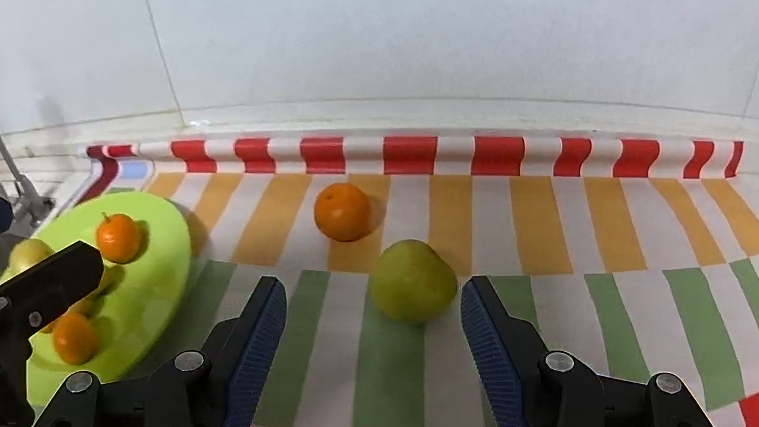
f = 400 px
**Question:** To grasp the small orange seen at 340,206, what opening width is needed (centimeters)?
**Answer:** Approx. 4.0 centimeters

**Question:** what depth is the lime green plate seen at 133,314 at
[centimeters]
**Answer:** Approx. 23.3 centimeters

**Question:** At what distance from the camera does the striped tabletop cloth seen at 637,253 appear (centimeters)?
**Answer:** Approx. 24.6 centimeters

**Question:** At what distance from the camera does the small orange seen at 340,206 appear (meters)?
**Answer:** Approx. 0.274 meters

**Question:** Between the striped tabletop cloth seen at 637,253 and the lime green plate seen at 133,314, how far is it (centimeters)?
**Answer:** Approx. 37.0 centimeters

